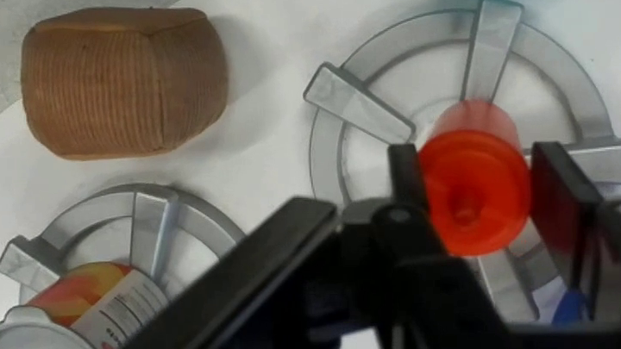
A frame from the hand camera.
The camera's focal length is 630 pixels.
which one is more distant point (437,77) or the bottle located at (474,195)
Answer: point (437,77)
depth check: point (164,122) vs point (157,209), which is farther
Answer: point (157,209)
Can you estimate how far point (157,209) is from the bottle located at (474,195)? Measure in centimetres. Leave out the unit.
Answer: 16.9
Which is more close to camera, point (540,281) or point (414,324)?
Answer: point (414,324)
